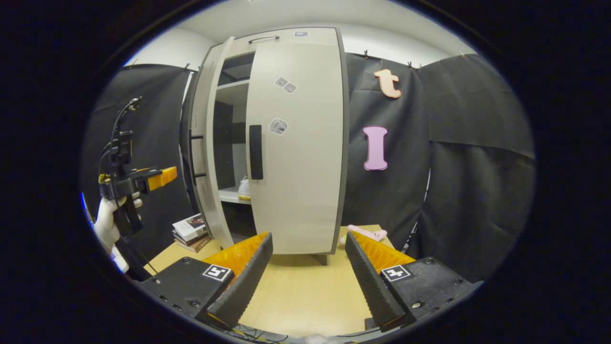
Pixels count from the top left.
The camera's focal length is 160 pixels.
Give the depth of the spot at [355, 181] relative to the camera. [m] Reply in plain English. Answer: Estimated at 0.957 metres.
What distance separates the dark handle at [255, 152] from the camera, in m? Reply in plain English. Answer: Maybe 0.339 metres.
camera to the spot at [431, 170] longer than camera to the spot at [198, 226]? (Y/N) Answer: Y.
